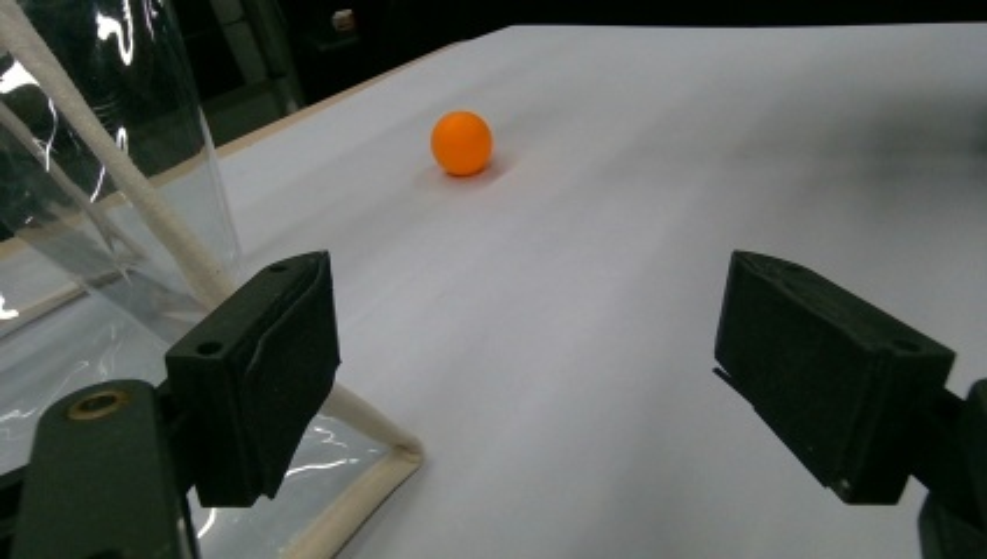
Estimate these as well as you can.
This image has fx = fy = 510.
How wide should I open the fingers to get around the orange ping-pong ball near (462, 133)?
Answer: approximately 0.038 meters
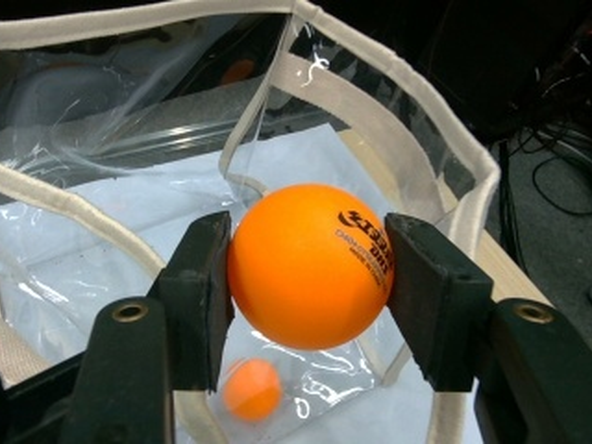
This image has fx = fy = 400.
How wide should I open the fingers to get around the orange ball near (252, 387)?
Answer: approximately 0.037 meters
